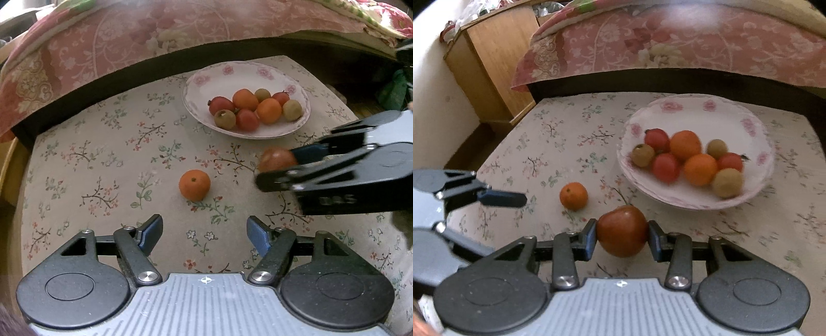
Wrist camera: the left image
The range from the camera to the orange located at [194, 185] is 7.5 inches.
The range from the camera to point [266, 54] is 13.8 inches.
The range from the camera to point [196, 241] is 7.2 inches.
